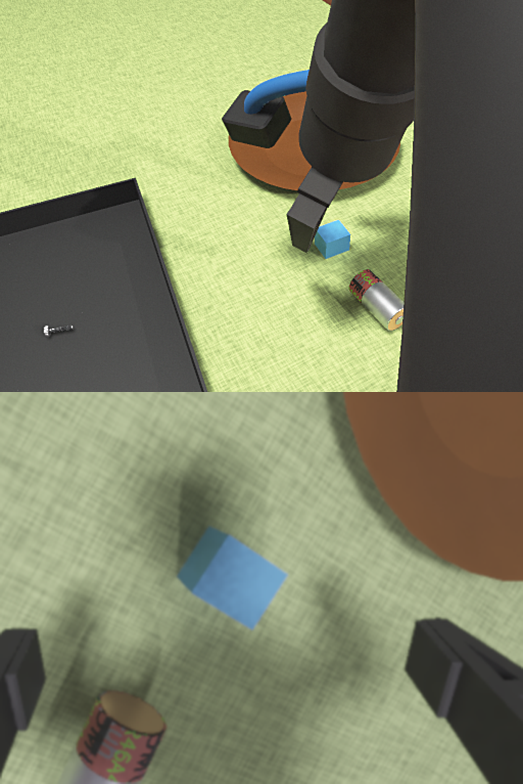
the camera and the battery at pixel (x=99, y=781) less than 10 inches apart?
Yes.

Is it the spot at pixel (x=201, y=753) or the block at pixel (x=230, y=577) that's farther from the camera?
spot at pixel (x=201, y=753)

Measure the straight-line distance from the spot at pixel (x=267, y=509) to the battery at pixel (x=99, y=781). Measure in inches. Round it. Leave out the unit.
4

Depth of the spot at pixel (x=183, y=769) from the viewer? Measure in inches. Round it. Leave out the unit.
7

